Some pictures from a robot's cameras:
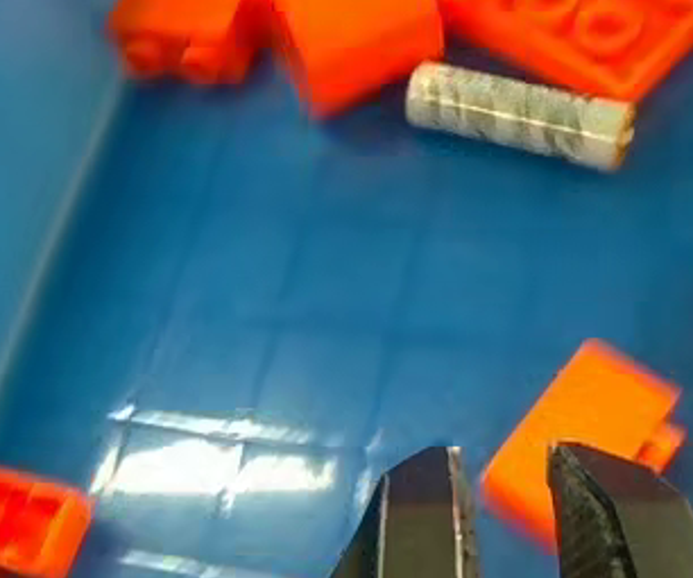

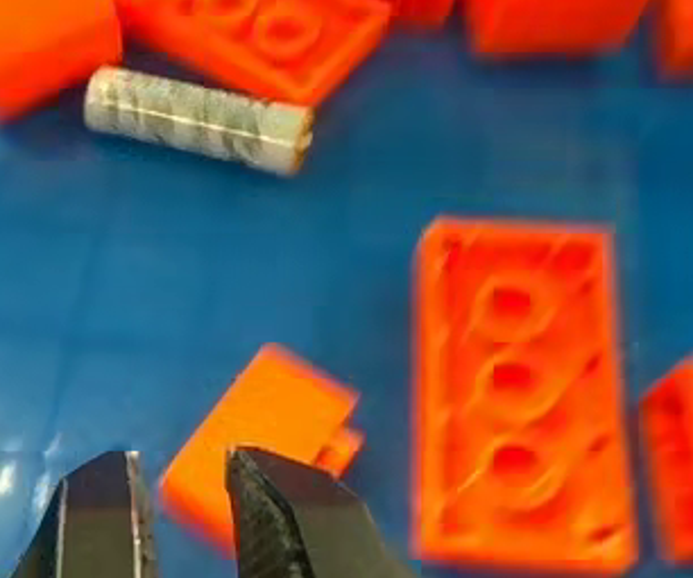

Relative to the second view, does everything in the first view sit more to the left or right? right
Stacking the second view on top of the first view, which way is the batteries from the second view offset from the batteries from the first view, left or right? left
